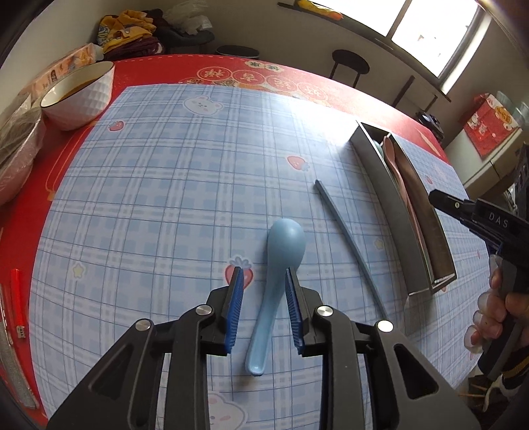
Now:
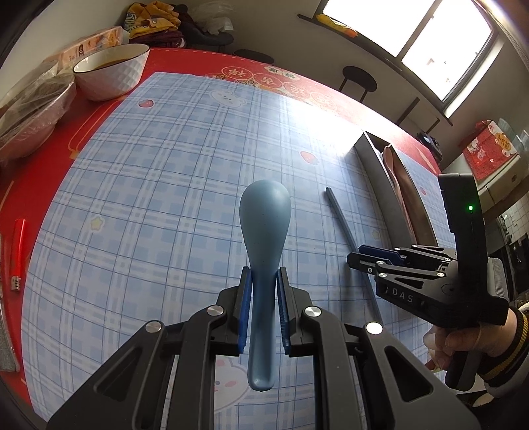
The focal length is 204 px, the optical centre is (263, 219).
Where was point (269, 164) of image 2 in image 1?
[251, 179]
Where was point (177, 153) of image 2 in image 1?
[148, 182]
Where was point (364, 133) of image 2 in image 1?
[360, 125]
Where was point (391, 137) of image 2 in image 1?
[389, 122]
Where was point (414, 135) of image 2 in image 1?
[413, 115]
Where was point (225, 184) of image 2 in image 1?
[201, 212]
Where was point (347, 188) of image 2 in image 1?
[344, 193]
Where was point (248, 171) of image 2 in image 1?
[226, 192]
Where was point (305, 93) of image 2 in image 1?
[291, 85]
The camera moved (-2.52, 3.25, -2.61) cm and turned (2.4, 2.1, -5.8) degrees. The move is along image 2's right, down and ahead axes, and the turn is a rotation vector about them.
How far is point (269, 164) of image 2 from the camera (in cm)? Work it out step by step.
Match in image 1: (251, 179)
Lens distortion: small
Corrected for the turn = (251, 179) rotated by (-2.4, -2.1, 5.8) degrees = (247, 186)
Shift in x = 247 - 269 = -22 px
Pixels from centre = 247 - 263 = -16 px
Depth = (focal length * move right - pixels from centre * move ahead) / shift = (204 * (-2.52) - (-16) * (-2.61)) / (-22) = (-514.08 - 41.76) / (-22) = -555.84 / (-22) = 25.3 cm
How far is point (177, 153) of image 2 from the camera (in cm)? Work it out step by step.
Match in image 1: (148, 182)
Lens distortion: too large to triangulate
Depth: about 21.4 cm
